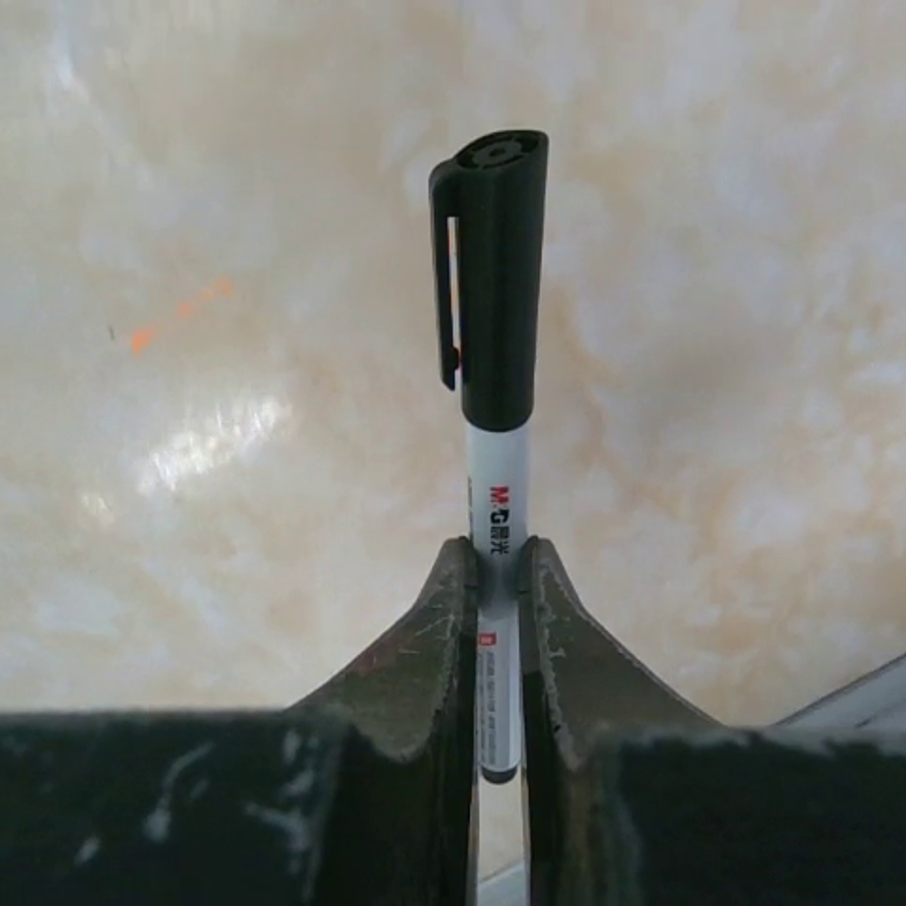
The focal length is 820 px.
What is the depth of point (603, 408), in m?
0.232
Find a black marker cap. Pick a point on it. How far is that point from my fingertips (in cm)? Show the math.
Where the fingertips would meet: pixel (505, 571), depth ~ 14.9 cm
Black marker cap: pixel (489, 180), depth ~ 9.6 cm
Ahead = object depth - fingertip depth = 9.6 - 14.9 = -5.3 cm
Right of the fingertips ~ 0.0 cm
Down from the fingertips ~ -5.3 cm
Straight-line distance = sqrt(ahead**2 + right**2 + down**2) = sqrt((-5.3)**2 + 0.0**2 + (-5.3)**2) = 7.5 cm
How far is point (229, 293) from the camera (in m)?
0.206
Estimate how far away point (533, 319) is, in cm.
11.1
